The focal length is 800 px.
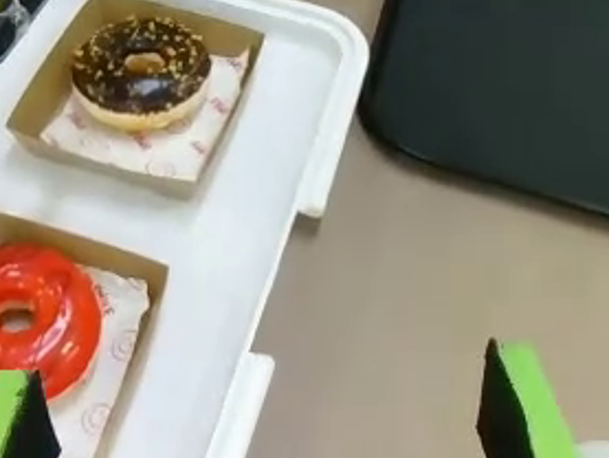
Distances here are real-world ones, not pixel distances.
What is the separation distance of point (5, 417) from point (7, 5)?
21.3 centimetres

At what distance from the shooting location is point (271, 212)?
495 mm

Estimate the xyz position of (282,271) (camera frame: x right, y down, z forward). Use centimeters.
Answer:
(-1.3, 2.6, 47.8)

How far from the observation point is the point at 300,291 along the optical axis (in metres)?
0.473

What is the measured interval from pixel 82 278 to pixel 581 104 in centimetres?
40.0

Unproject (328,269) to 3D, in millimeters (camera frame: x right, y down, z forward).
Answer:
(15, 25, 483)

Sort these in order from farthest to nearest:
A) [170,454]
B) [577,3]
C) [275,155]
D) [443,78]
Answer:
[577,3] → [443,78] → [275,155] → [170,454]

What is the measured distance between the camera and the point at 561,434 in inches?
4.43

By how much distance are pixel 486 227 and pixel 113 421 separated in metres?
0.268

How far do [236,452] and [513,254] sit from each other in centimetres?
22.5

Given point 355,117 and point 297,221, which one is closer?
point 297,221

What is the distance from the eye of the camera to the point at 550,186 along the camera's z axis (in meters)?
0.544

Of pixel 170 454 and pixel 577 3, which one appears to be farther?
pixel 577 3

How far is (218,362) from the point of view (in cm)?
43.2

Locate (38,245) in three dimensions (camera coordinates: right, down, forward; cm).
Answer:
(-14.5, 1.1, 42.0)

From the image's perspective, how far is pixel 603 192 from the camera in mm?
550

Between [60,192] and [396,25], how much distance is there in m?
0.297

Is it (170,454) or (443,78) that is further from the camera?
(443,78)

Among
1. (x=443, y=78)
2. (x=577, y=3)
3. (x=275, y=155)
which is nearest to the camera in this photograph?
(x=275, y=155)

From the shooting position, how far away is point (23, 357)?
1.255 ft

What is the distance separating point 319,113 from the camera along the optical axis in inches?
21.36

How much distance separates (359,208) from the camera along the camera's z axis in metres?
0.512

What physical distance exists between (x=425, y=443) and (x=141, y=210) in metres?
0.218
